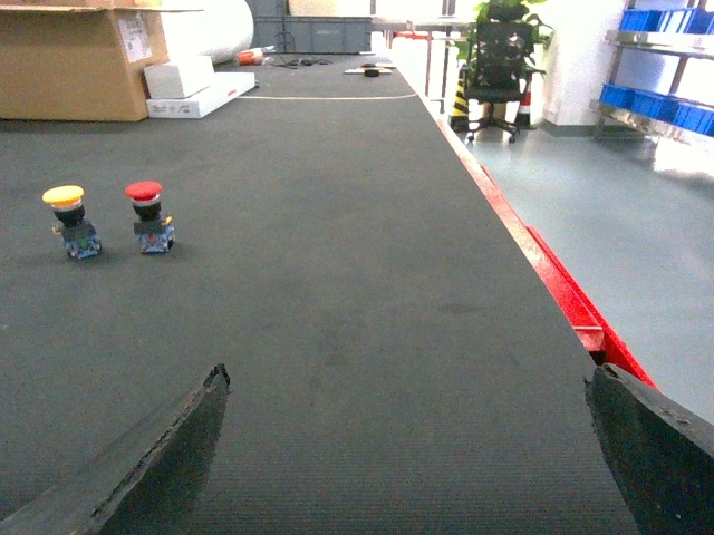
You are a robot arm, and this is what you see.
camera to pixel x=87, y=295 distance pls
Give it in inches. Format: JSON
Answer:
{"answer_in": 17.9}
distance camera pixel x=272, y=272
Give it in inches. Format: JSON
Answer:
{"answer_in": 19.6}
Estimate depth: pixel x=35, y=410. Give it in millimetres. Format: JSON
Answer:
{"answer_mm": 330}
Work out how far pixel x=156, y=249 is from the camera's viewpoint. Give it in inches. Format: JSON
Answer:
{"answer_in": 20.8}
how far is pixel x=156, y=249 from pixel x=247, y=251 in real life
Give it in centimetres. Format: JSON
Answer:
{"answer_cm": 10.4}
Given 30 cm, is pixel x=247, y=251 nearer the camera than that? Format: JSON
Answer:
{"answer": false}
